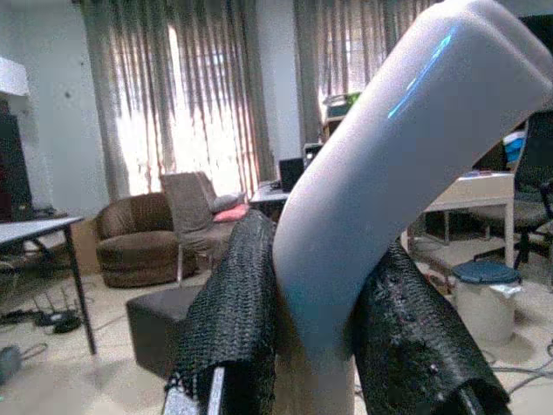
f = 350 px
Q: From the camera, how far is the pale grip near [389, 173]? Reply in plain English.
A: I'd say 6.4cm.
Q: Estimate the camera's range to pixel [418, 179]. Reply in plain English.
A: Roughly 6.5cm from the viewpoint.
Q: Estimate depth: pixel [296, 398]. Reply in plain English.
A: Close to 8.3cm.
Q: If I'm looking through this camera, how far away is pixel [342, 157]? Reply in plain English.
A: It's 6.8cm away.
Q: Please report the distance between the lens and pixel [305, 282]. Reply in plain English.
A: It's 7.0cm away.
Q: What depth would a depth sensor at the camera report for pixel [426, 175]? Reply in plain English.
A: Somewhere near 6.5cm.
